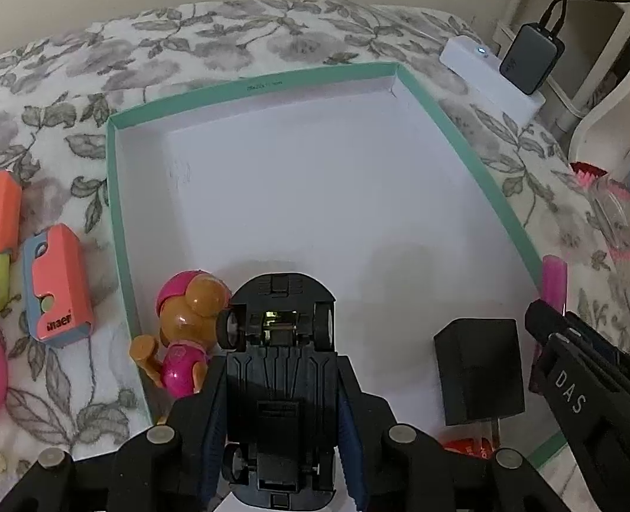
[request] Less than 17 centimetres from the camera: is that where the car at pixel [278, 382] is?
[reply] Yes
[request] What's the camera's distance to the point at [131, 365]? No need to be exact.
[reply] 17 centimetres
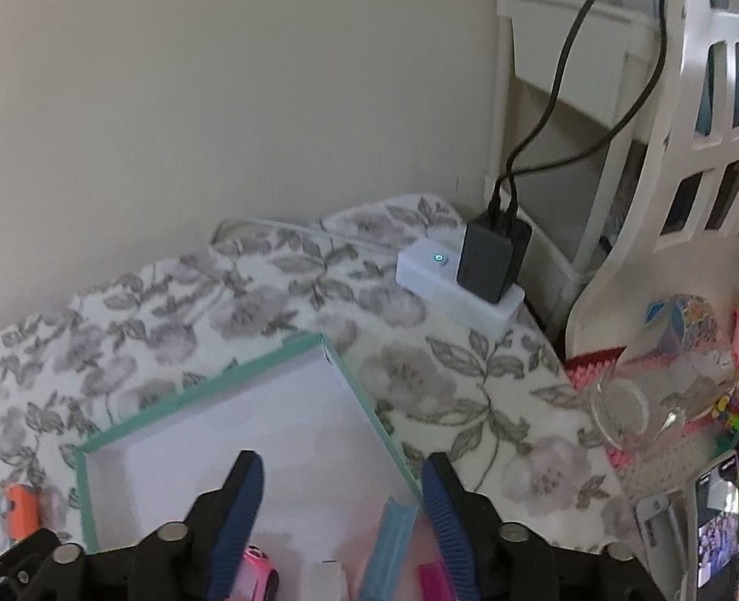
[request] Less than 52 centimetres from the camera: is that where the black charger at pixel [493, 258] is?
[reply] Yes
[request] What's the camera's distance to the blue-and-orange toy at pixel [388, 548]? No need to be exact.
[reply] 17 centimetres
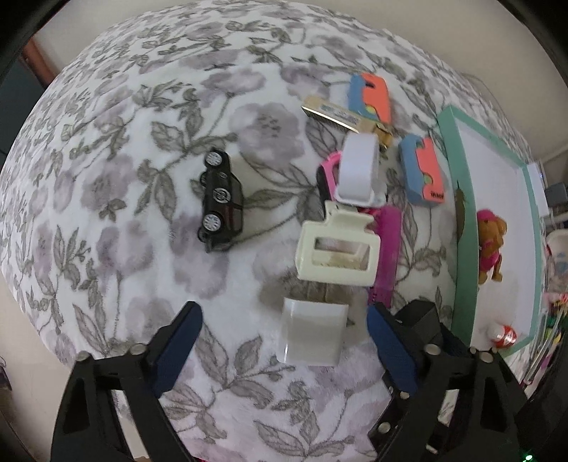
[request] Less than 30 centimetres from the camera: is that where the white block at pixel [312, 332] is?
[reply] Yes
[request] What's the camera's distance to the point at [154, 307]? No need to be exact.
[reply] 14 centimetres
